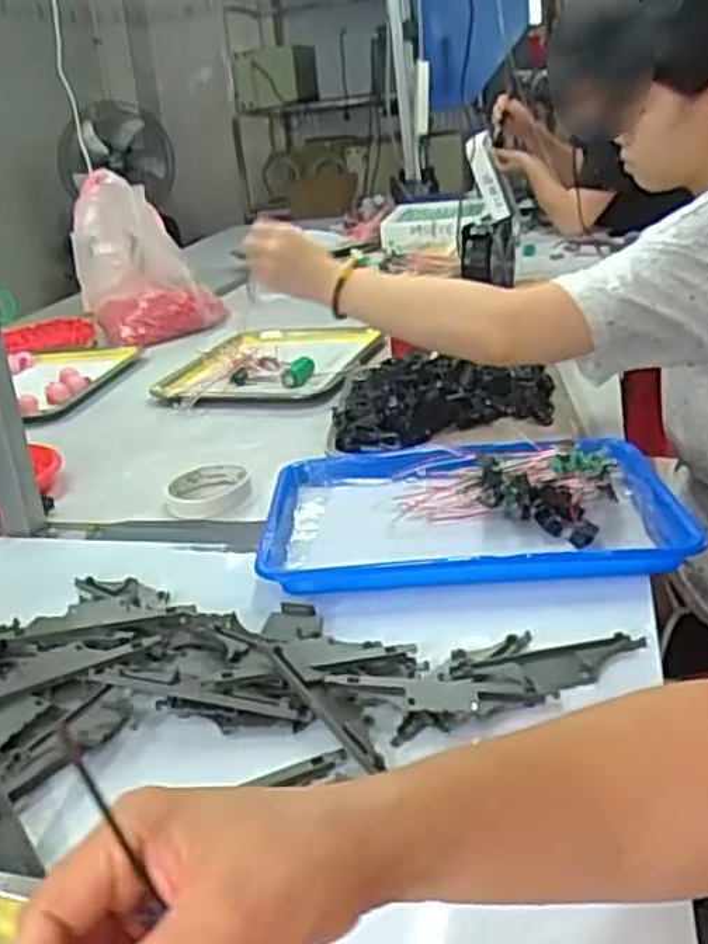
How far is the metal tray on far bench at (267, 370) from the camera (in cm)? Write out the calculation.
Edges: (151, 393), (386, 340)
Physical size ≈ 35.1 cm
Size in pixels = √((386 - 151)² + (393 - 340)²) = 241 px
Focal length ≈ 900 px
Depth = focal length · physical size / size in pixels = 900 · 35.1 / 241 = 131.1 cm
